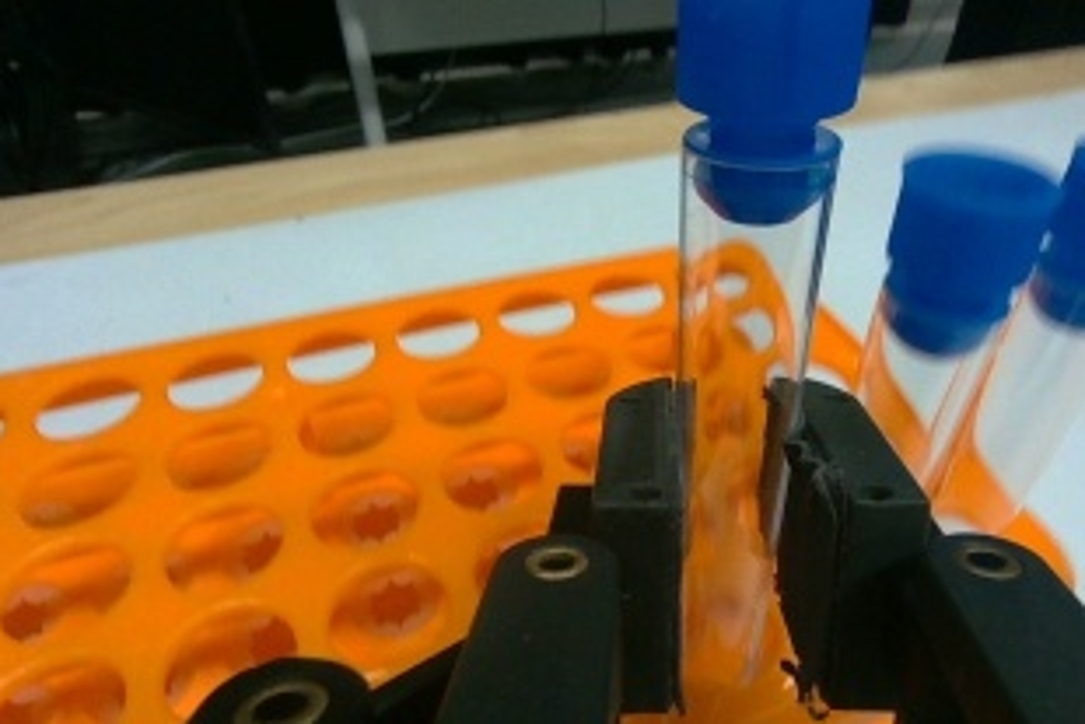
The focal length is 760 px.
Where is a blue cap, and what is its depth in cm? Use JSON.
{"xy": [978, 201], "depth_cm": 7.5}
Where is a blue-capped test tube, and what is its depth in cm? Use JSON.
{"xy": [771, 54], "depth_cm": 5.6}
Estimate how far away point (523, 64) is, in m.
2.046
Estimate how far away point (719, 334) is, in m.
0.067
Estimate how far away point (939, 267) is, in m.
0.080
